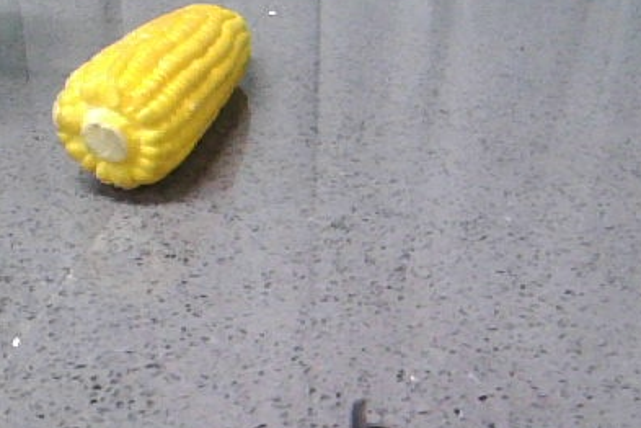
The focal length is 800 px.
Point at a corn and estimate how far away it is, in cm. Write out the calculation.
Location: (134, 108)
Edge pixels: (114, 44), (203, 133)
Size in pixels = sqrt((203 - 114)**2 + (133 - 44)**2) = 126 px
Actual size ~ 4.7 cm
Depth = focal length * actual size / size in pixels = 800 * 4.7 / 126 = 29.8 cm
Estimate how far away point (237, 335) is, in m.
0.241
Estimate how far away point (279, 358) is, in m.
0.233
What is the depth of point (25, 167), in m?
0.330
